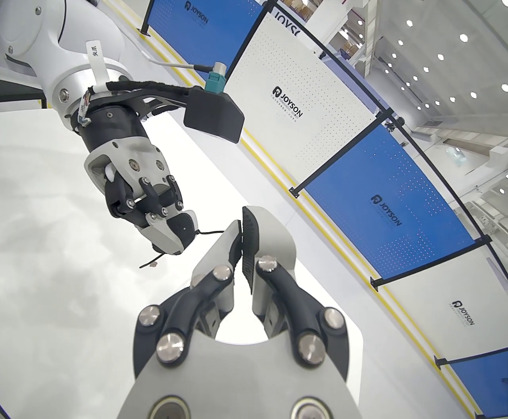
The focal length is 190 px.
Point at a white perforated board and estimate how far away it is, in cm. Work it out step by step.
Location: (300, 143)
Edge pixels: (251, 133), (323, 63)
Size in pixels = sqrt((323 - 251)**2 + (133 - 63)**2) = 100 px
Real size ~ 88.6 cm
Distance from the camera = focal length * real size / size in pixels = 190 * 88.6 / 100 = 168.3 cm
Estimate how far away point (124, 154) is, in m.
0.17
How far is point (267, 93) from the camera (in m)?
1.80
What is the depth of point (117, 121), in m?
0.17
